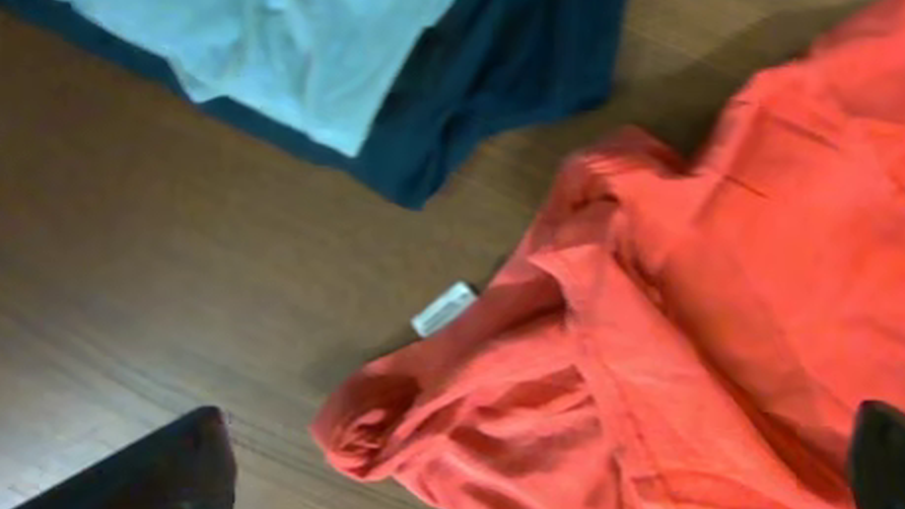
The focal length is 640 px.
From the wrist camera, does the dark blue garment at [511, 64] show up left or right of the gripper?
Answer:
left
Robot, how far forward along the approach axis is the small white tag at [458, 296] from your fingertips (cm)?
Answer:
19.4 cm
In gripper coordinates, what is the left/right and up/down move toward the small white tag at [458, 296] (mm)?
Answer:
44 mm left, 103 mm down
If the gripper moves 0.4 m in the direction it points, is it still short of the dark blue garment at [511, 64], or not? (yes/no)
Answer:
no
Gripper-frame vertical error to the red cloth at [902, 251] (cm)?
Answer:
7.7 cm down
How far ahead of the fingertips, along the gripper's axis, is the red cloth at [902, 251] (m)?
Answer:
0.192 m
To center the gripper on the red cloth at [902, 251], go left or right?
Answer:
right
